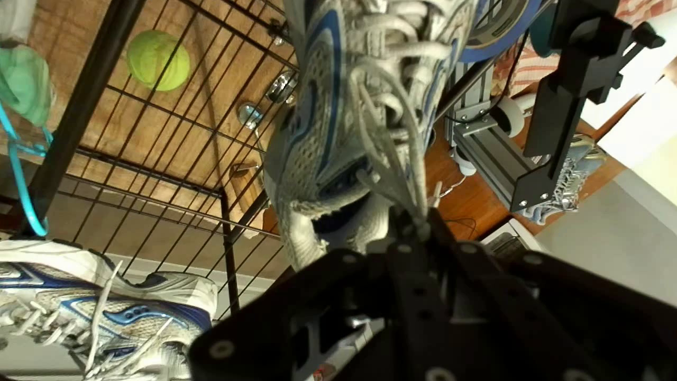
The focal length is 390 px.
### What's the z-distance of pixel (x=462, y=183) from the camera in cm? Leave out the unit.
102.0

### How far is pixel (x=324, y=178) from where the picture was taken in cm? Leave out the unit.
17.9

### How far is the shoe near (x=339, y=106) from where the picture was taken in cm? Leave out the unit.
16.6

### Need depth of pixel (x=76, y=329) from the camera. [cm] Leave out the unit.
36.5

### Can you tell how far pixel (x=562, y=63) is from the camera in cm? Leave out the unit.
47.4

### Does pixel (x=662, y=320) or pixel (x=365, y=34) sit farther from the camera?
pixel (x=365, y=34)

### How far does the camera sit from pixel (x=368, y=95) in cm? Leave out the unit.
16.1

